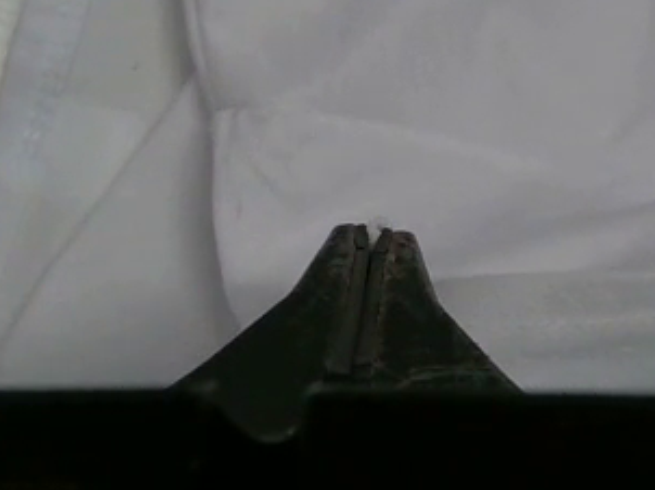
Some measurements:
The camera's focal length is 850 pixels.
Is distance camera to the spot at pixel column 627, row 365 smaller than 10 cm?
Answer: No.
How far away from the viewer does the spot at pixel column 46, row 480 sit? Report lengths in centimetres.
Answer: 3.5 cm.
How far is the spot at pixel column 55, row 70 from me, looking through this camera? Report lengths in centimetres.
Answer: 21.5 cm.
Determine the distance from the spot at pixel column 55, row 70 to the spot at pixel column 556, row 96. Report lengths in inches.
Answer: 5.6 in.
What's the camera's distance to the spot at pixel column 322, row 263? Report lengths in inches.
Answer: 4.9 in.
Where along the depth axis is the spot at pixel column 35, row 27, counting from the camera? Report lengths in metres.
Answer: 0.214 m.
